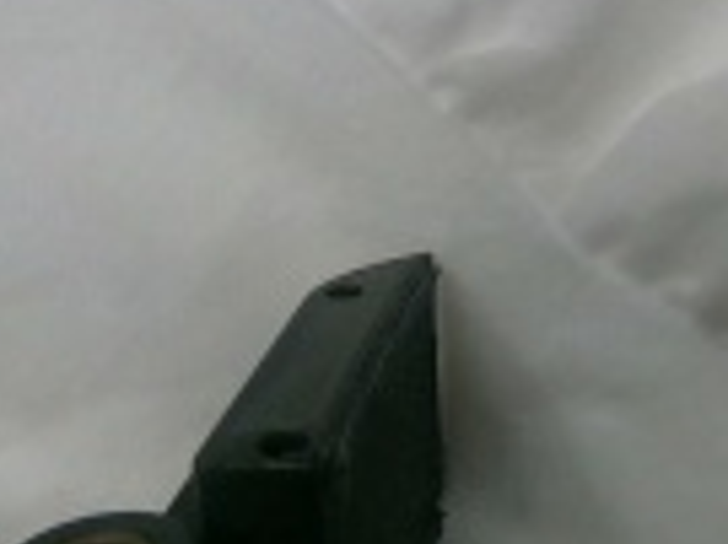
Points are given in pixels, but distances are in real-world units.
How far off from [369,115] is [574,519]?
64 mm

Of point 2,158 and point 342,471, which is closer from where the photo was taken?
point 342,471

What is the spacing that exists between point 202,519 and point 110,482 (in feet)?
0.229

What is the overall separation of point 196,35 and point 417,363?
7.8cm

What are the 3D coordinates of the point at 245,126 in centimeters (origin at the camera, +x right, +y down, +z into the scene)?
(-1.5, -2.0, 16.8)

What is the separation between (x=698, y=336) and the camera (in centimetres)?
14.2

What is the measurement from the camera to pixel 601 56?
6.07 inches

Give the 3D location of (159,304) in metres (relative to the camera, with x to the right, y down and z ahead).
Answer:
(-0.026, 0.004, 0.164)

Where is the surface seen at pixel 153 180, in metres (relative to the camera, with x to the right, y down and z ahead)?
(-0.028, -0.012, 0.169)

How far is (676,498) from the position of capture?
0.128 meters

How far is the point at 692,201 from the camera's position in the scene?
0.460 feet

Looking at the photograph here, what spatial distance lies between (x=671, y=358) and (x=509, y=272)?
2.4 centimetres

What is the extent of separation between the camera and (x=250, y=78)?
16.9 cm

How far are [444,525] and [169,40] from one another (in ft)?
0.268

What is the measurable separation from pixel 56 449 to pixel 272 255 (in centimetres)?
3.6

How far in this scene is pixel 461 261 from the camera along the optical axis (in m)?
0.151

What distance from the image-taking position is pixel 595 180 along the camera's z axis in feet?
0.494

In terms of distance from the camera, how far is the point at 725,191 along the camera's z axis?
0.138m

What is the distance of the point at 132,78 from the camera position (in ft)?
0.575
